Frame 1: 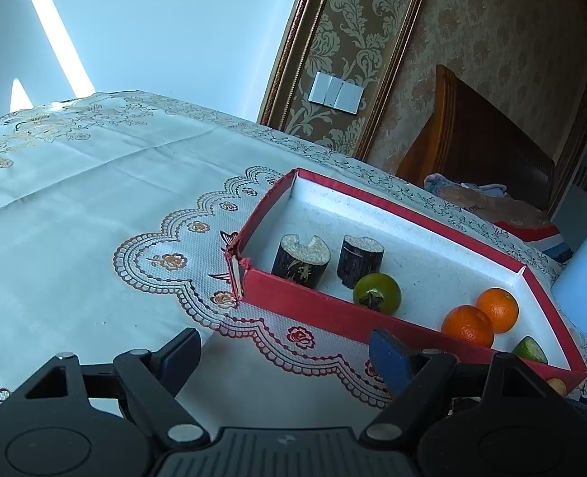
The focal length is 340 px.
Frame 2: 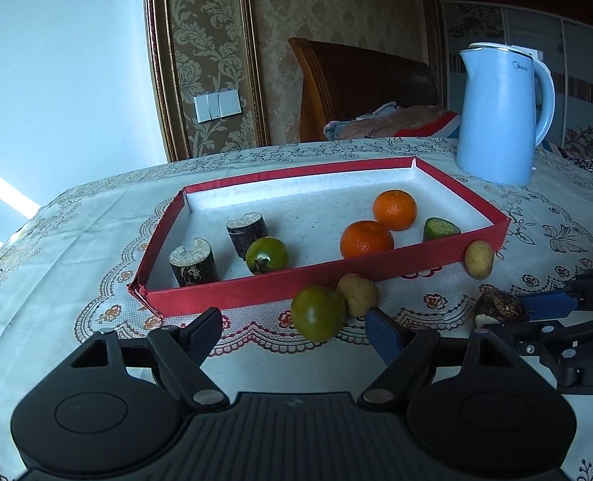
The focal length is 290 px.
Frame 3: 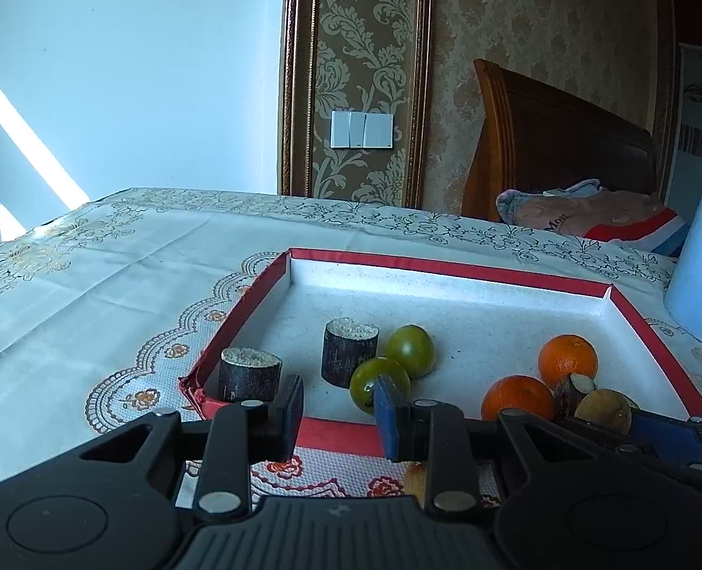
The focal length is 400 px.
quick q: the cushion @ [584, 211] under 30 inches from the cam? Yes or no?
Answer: No
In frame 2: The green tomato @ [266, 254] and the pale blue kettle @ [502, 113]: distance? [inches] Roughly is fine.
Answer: ~16 inches
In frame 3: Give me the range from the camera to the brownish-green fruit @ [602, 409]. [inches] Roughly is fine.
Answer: 5 inches, roughly.
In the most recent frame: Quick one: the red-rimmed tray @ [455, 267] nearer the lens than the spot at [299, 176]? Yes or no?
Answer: Yes
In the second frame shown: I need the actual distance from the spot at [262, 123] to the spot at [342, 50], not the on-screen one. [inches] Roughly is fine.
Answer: Roughly 26 inches.
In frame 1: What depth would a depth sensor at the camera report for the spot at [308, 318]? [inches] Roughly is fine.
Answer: That's 8 inches.
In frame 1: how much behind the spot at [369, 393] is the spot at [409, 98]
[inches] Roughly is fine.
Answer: By about 37 inches.
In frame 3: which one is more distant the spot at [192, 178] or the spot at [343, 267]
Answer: The spot at [192, 178] sits farther back.
